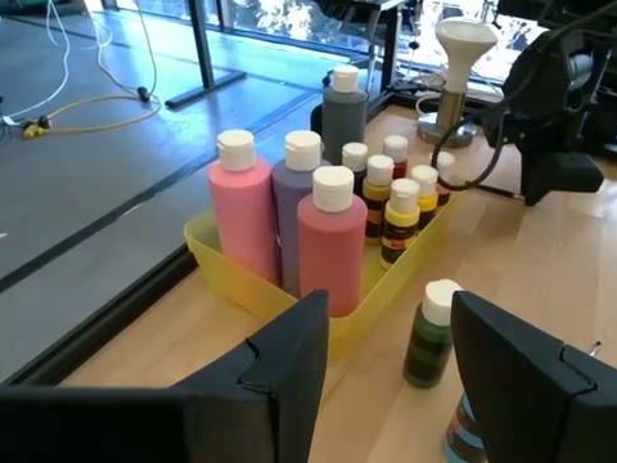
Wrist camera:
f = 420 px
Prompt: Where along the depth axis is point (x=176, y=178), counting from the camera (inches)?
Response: 83.6 inches

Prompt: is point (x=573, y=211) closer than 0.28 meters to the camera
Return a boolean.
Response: False

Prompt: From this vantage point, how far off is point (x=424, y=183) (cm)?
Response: 39.6 centimeters

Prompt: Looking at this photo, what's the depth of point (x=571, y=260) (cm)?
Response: 44.3 centimeters

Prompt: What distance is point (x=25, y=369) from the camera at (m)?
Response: 0.345 meters

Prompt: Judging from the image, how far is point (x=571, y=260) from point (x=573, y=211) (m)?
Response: 0.106 meters

